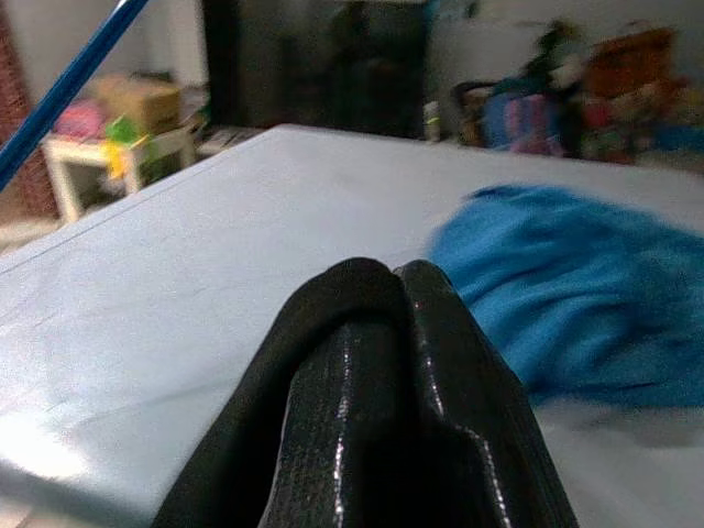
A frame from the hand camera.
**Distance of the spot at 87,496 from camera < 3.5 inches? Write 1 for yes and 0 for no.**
0

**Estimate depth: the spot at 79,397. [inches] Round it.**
Roughly 10 inches.

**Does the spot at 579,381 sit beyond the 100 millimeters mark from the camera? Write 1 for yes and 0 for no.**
1

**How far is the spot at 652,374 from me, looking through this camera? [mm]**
244 millimeters or so.

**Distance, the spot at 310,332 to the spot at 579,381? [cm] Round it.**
approx 22 centimeters

